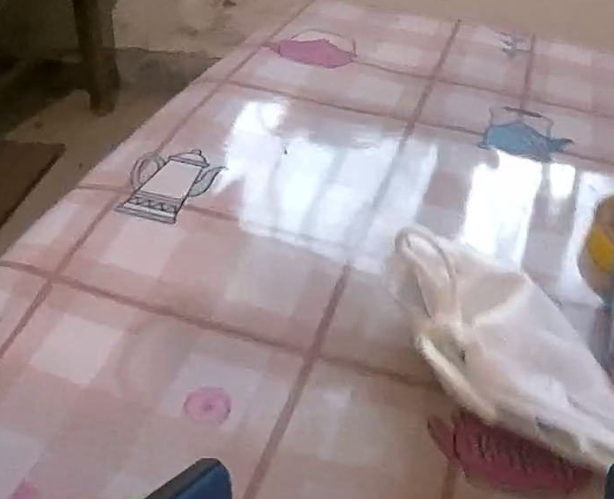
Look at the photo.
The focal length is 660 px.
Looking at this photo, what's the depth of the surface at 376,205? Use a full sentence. The surface at 376,205 is at a depth of 35.3 cm.
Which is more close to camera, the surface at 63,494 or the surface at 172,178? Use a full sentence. Measured from the camera, the closer of the surface at 63,494 and the surface at 172,178 is the surface at 63,494.
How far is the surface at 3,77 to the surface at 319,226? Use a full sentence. The actual distance between the surface at 3,77 and the surface at 319,226 is close to 116.4 cm.
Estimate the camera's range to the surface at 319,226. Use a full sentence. The camera is separated from the surface at 319,226 by 34.0 cm.
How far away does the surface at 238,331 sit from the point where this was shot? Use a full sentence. The camera sees the surface at 238,331 at a depth of 28.7 cm.
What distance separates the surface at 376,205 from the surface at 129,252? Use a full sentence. The segment joining the surface at 376,205 and the surface at 129,252 has a length of 13.1 cm.
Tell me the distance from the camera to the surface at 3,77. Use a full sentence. The camera is separated from the surface at 3,77 by 124.6 cm.
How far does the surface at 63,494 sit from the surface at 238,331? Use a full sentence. A straight line from the surface at 238,331 to the surface at 63,494 would be 10.3 cm long.
